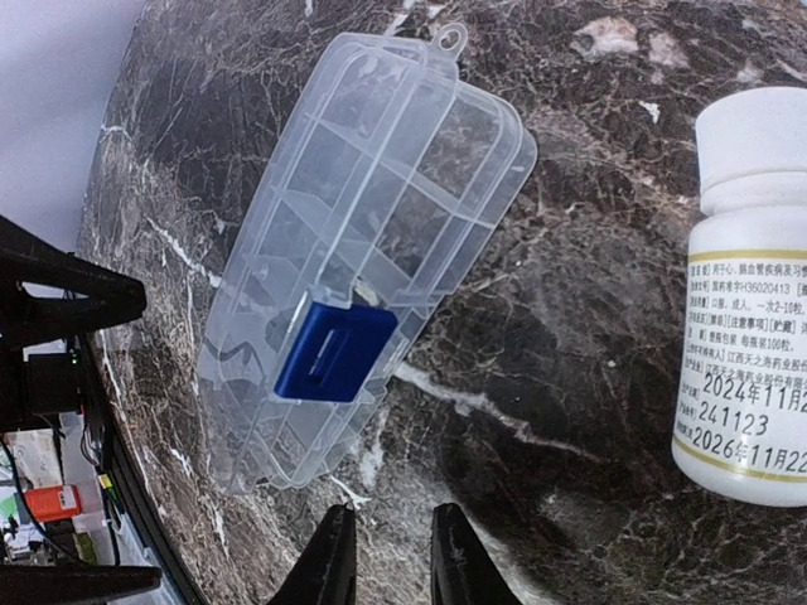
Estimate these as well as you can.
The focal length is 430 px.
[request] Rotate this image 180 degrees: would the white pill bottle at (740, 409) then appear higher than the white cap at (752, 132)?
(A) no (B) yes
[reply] B
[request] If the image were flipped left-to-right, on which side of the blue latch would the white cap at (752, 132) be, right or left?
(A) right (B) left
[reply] B
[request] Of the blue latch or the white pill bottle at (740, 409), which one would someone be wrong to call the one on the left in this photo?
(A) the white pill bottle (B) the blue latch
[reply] A
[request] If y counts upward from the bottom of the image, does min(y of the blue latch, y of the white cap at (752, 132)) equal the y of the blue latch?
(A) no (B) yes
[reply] B
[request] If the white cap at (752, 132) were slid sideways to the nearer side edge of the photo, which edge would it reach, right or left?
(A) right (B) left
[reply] A
